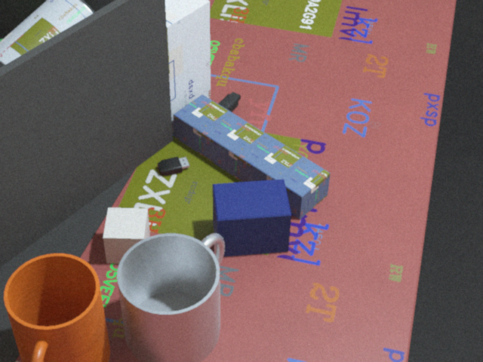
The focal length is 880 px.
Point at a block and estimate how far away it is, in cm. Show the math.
Location: (252, 216)
Endpoints: (213, 220), (290, 215)
Apparent size = √((290 − 213)² + (220 − 215)²) = 77 px
Real size ≈ 7.8 cm
Distance from the camera = focal length × real size ÷ apparent size = 880 × 7.8 ÷ 77 = 89.1 cm
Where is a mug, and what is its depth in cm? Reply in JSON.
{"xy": [171, 287], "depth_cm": 87.4}
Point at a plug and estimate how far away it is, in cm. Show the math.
Location: (172, 166)
Endpoints: (159, 169), (187, 162)
Apparent size = √((187 − 159)² + (169 − 162)²) = 29 px
Real size ≈ 3.4 cm
Distance from the camera = focal length × real size ÷ apparent size = 880 × 3.4 ÷ 29 = 103.2 cm
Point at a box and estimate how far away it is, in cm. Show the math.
Location: (250, 152)
Endpoints: (181, 108), (321, 200)
Apparent size = √((321 − 181)² + (200 − 108)²) = 168 px
Real size ≈ 19.4 cm
Distance from the camera = focal length × real size ÷ apparent size = 880 × 19.4 ÷ 168 = 101.6 cm
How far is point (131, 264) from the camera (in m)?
0.815
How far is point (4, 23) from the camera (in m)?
1.133
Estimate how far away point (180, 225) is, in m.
0.944
